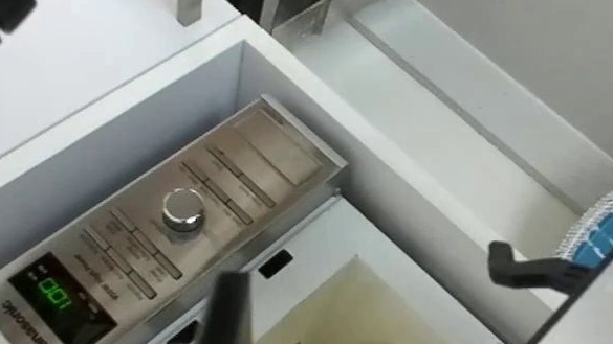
Q1. Which lies at a shorter distance from the camera: the point at 30,88 or the point at 133,341?
A1. point at 133,341

Q2. Which one is closer to the lens, the point at 161,155 or the point at 478,244, in this image?
A2. point at 478,244

Q3. At what distance from the camera does the point at 399,159 appear, in cm? Leave out the unit.
A3. 55

